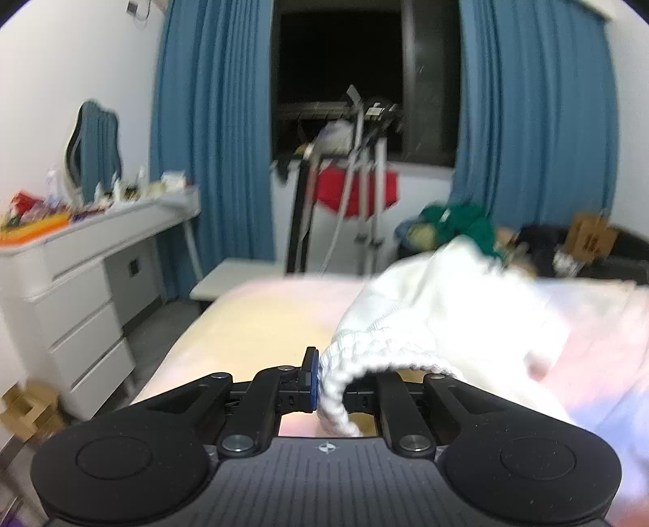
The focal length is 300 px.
Prompt: Which of these is closer to the viewer: the point at (375,118) or the point at (128,107)?
Response: point at (375,118)

Prompt: For this image, is the camera closer to the point at (174,206) or not, when compared with the pastel pink-and-yellow bed sheet at (252,320)? Answer yes or no. Write 'None' for anything that's not in the picture.
Response: No.

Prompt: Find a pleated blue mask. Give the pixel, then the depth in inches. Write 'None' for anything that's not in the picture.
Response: None

Prompt: the point at (270,188) further than 200 in from cam
Answer yes or no.
Response: No.

